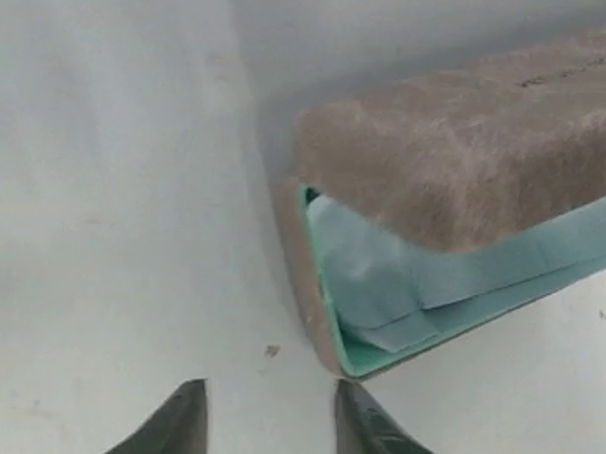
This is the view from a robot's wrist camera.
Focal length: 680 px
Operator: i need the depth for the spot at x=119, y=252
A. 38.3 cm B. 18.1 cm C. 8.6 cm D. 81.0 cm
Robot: B
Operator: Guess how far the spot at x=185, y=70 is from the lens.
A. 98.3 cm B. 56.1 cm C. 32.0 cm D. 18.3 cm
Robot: D
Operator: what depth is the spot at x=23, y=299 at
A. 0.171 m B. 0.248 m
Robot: A
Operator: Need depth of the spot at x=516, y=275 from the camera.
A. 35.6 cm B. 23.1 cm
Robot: B
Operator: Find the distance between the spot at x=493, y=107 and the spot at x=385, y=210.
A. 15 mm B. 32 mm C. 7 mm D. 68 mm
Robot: B
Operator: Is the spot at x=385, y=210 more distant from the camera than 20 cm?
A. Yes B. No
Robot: B
